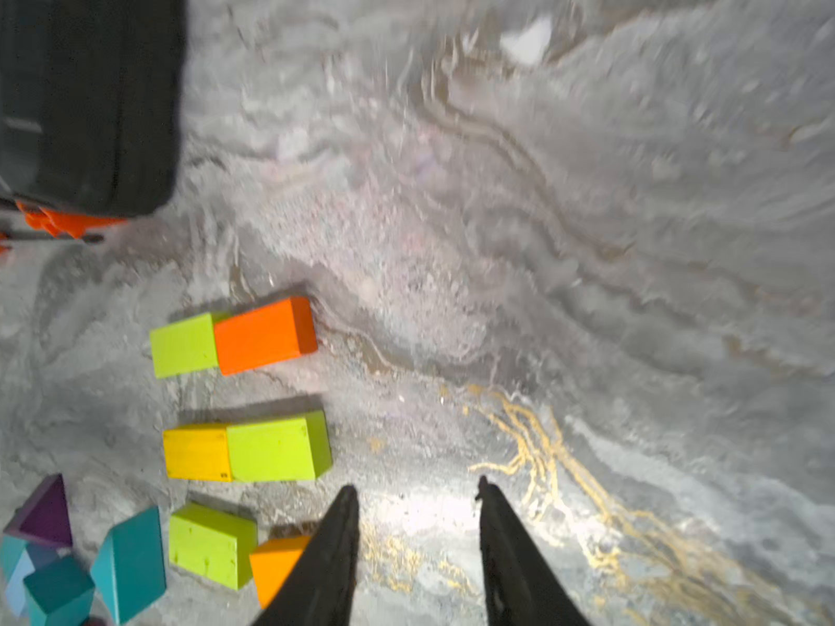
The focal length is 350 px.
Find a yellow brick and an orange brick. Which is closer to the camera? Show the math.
Yellow brick: at (198, 442), depth ≈ 21.1 cm
Orange brick: at (267, 335), depth ≈ 18.8 cm
Comparison: 18.8 < 21.1
Closer: orange brick
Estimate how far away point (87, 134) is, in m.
0.183
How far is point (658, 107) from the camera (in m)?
0.132
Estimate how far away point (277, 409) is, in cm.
20.8
